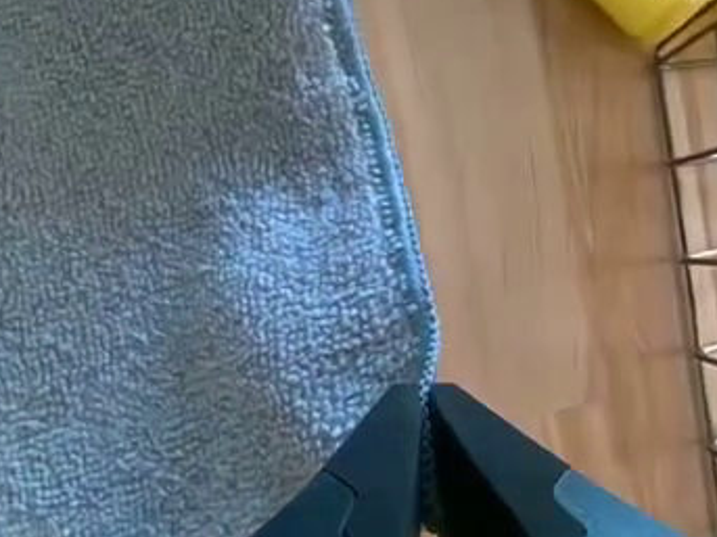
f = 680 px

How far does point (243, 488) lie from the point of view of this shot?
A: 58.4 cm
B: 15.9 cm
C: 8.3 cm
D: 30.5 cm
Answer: B
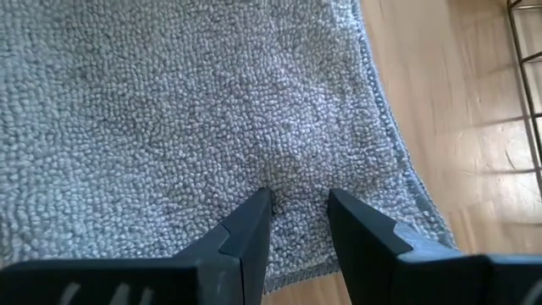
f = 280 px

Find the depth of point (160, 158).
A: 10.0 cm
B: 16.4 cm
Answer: A
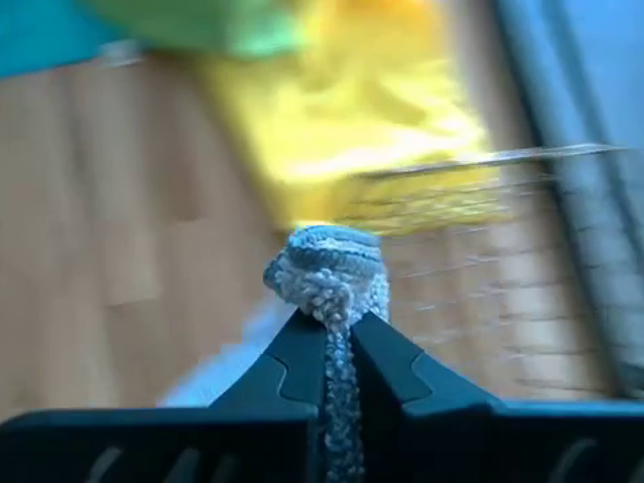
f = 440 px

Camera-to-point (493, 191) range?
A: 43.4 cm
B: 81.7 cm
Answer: A
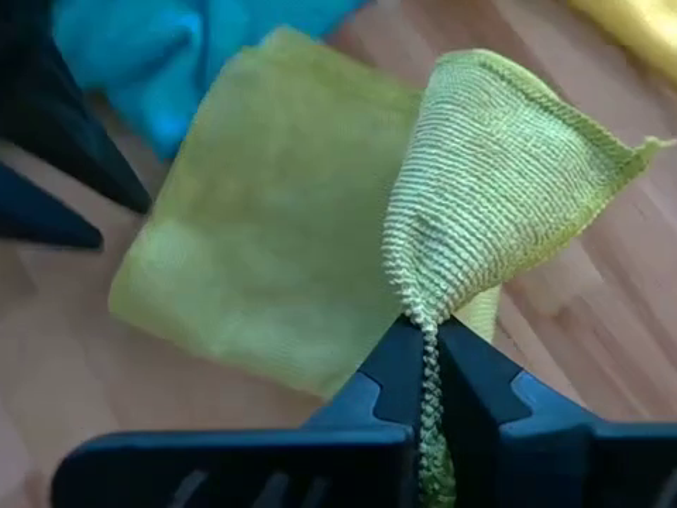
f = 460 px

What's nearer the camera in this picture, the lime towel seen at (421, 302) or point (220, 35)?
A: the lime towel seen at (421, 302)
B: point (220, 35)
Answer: A
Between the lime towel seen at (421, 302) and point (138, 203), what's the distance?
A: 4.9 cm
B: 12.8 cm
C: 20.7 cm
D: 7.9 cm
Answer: B
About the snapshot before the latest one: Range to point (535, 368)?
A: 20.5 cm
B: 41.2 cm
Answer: B
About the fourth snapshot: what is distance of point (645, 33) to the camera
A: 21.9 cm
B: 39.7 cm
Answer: A
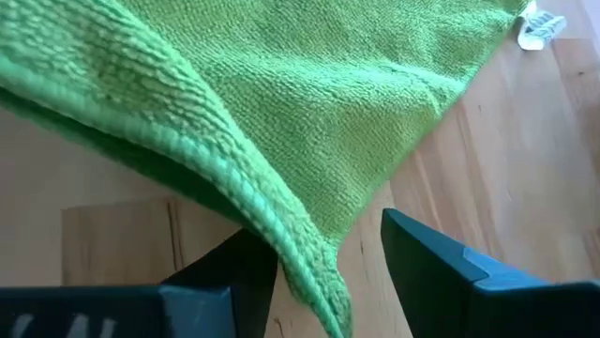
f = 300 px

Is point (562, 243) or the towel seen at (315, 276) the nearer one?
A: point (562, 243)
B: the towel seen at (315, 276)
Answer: B
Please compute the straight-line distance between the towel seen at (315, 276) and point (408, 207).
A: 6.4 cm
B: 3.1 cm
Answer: A
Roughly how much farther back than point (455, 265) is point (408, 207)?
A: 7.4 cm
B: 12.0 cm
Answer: A
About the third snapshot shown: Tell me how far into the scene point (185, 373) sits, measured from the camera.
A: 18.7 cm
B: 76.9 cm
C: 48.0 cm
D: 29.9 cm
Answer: D
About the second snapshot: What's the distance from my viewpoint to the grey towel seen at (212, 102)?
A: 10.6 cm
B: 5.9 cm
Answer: A
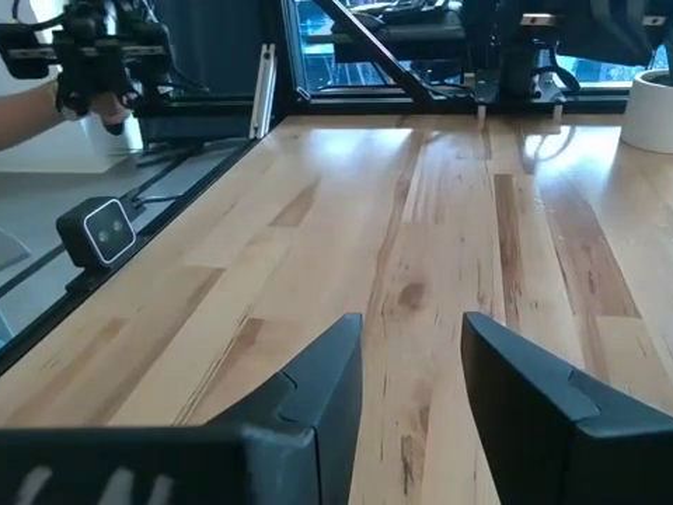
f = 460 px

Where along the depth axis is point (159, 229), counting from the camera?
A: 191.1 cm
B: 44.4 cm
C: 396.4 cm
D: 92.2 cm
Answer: B
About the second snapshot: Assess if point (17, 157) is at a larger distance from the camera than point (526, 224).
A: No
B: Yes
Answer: A
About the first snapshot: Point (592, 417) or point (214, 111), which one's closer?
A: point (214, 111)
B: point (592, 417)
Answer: A
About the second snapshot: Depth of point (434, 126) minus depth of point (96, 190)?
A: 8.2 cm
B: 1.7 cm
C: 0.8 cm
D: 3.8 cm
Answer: D
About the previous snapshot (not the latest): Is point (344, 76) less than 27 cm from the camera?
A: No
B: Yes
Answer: B
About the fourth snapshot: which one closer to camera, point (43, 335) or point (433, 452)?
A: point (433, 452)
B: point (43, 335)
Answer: A
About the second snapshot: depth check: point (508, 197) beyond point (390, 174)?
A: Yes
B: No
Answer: A
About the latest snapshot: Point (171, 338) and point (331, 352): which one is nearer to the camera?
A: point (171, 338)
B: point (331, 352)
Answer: B
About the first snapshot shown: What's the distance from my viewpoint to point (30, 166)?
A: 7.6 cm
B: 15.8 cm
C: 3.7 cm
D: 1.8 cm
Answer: B
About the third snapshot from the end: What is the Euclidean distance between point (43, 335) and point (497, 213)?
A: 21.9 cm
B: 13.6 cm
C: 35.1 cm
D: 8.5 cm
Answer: A
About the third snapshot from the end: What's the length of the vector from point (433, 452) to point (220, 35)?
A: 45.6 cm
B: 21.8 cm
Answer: B
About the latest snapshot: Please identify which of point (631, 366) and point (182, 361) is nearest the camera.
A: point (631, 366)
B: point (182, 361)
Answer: A
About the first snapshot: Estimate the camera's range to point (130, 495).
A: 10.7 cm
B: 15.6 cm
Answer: B
